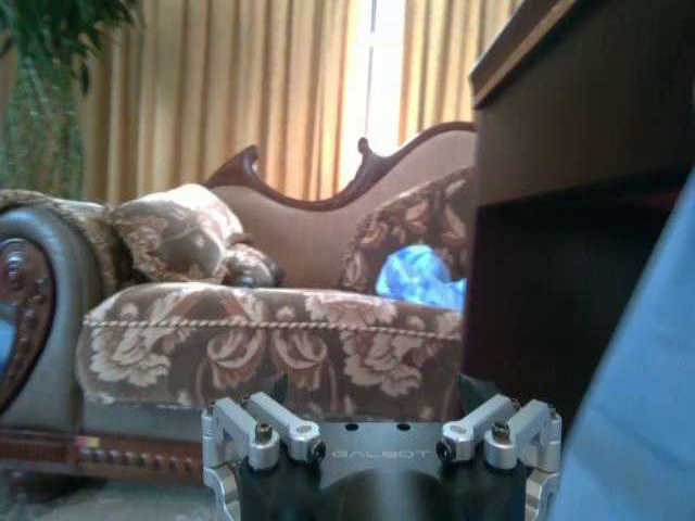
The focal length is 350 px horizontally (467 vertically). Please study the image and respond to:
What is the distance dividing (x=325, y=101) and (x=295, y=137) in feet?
0.849

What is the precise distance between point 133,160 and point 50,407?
1823mm

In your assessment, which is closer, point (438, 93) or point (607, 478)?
point (607, 478)

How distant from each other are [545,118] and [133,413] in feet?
3.377

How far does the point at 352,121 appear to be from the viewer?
7.615 feet

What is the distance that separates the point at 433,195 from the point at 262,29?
58.32 inches

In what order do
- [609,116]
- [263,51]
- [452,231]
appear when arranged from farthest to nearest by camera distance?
[263,51] → [452,231] → [609,116]

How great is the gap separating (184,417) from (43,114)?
5.775 ft

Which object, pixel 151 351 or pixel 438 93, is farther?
pixel 438 93

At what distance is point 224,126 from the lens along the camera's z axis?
2.329 metres

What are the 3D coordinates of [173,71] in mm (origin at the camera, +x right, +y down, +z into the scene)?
(-1148, -951, 2266)

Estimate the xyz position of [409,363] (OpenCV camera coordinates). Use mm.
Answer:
(143, 174, 852)

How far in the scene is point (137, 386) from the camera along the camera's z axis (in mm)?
834

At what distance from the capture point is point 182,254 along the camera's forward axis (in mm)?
1033

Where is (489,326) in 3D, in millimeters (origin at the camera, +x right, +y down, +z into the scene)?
(202, 65, 514)

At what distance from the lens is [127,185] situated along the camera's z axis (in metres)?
2.377

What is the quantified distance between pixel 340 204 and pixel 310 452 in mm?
1706

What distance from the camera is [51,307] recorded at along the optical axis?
897 millimetres

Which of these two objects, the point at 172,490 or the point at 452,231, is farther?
the point at 452,231

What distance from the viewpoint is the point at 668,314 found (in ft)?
0.610

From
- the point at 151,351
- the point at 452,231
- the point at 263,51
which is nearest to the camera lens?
the point at 151,351

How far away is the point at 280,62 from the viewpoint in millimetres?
2313

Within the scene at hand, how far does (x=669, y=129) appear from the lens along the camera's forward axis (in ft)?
0.772
